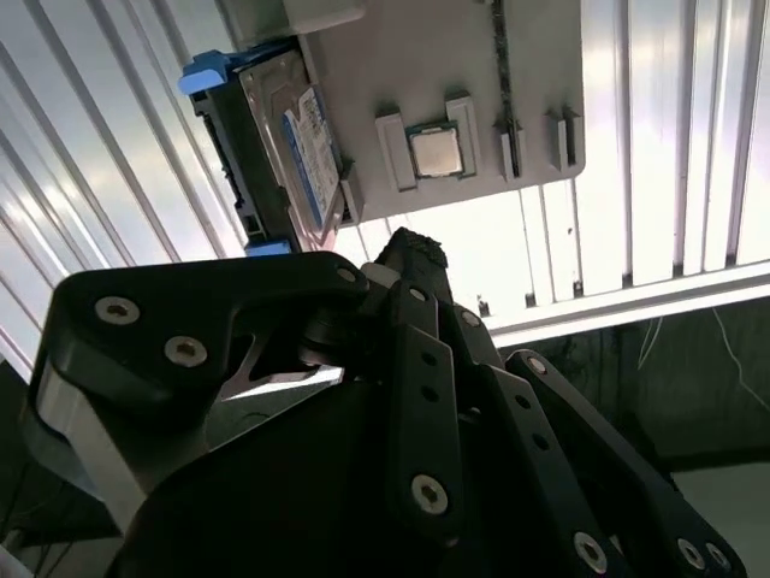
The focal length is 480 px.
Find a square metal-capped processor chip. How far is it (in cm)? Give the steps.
Position in the image: (434, 145)
Endpoints: (432, 126), (439, 176)
Span in pixels = sqrt((439 - 432)**2 + (176 - 126)**2) = 50 px
True span ~ 3.4 cm
Distance from the camera = focal length * true span / span in pixels = 480 * 3.4 / 50 = 32.6 cm
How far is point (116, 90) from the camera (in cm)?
32.8
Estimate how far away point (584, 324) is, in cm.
41.9
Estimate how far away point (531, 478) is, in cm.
7.7
